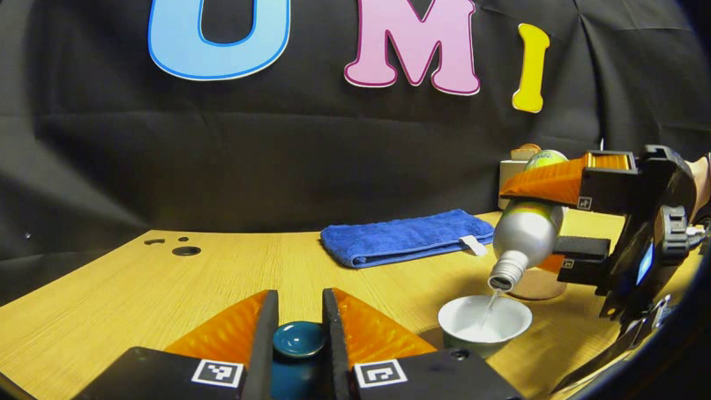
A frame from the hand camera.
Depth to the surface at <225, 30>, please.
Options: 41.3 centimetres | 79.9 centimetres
41.3 centimetres
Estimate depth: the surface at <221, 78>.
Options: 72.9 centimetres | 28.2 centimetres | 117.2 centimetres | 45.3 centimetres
45.3 centimetres
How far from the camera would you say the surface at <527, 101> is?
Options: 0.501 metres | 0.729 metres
0.729 metres
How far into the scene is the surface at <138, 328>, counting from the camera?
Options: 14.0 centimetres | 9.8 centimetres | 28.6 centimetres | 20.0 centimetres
20.0 centimetres
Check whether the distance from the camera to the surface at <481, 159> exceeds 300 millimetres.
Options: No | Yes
Yes
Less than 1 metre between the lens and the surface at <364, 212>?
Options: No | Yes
Yes
